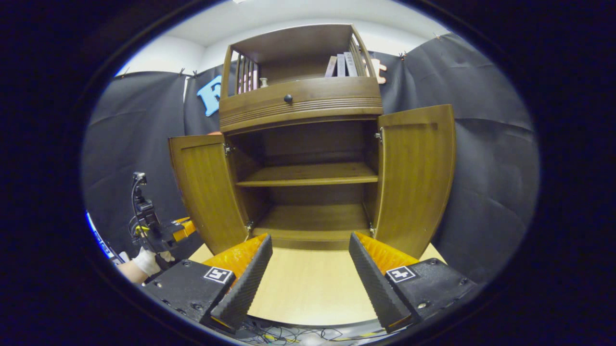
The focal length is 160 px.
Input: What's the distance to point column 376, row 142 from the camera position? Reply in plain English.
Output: The distance from the camera to point column 376, row 142 is 0.449 meters.
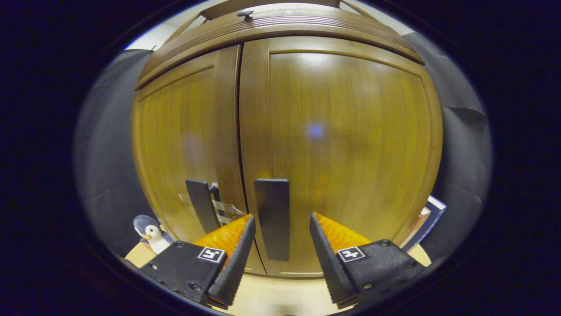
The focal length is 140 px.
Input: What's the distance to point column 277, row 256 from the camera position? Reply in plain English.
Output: The distance from the camera to point column 277, row 256 is 0.160 meters.
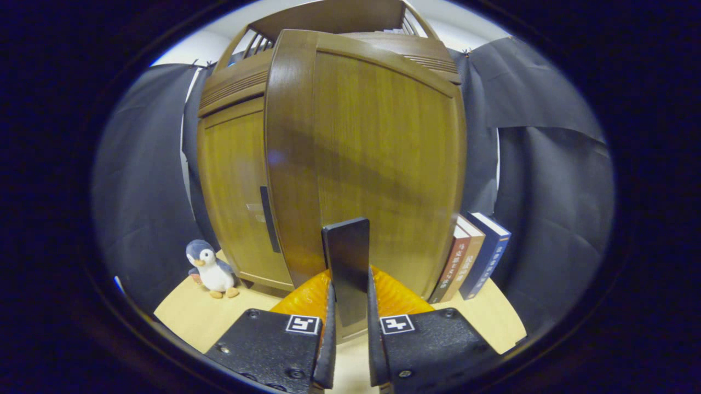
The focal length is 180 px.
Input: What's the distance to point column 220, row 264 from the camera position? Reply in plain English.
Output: The distance from the camera to point column 220, row 264 is 0.433 meters.
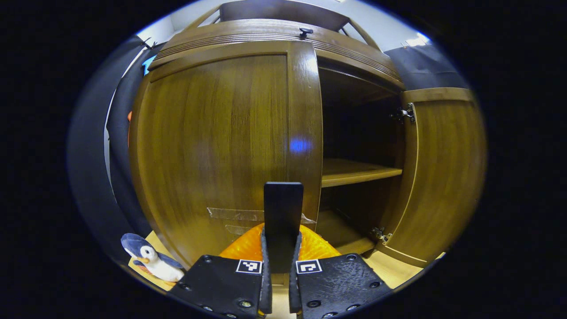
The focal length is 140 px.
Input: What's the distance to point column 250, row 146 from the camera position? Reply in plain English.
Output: The distance from the camera to point column 250, row 146 is 0.148 meters.
